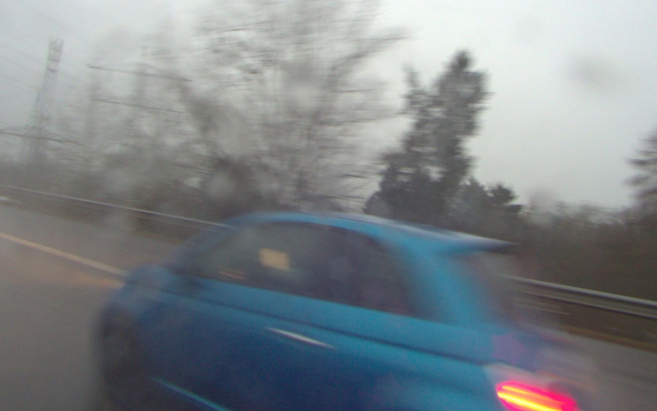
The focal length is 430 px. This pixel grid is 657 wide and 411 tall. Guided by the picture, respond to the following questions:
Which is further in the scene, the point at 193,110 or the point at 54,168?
the point at 54,168

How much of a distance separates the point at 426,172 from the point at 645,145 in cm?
1835

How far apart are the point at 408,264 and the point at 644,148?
42.6 m

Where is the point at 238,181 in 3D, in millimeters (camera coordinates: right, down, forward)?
(-4254, -1063, 20607)

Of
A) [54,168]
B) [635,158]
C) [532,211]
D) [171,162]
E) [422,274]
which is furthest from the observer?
[532,211]

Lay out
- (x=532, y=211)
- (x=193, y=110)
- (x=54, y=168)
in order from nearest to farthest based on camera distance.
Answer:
(x=193, y=110), (x=54, y=168), (x=532, y=211)

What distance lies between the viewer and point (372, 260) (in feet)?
7.19

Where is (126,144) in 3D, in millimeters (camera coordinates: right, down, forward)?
(-11961, -3444, 25986)

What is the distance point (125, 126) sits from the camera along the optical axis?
29.0m

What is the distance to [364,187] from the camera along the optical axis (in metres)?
25.4

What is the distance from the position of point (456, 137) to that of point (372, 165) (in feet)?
38.9

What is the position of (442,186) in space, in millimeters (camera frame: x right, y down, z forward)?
(9771, -1542, 36789)

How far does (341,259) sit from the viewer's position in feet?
7.41

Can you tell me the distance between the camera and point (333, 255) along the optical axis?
7.66ft

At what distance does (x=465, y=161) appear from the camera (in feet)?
117

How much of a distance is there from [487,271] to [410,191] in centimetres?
3666

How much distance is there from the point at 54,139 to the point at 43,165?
155cm

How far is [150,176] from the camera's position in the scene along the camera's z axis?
74.5 feet

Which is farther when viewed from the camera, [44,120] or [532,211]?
[532,211]

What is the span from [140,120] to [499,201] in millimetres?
62260

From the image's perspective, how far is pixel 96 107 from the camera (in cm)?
2682

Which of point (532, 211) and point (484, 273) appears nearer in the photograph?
point (484, 273)

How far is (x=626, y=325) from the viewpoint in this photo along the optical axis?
10.3 m
